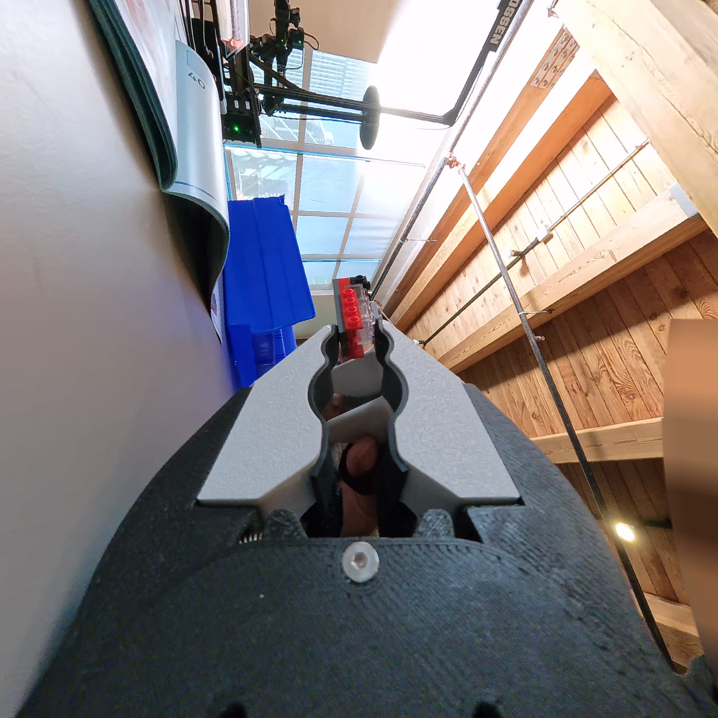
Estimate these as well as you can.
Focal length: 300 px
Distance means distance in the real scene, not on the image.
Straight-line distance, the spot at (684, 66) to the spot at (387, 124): 2.0 meters.
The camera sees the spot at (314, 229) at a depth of 3.8 meters.
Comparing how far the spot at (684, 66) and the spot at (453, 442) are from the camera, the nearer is the spot at (453, 442).
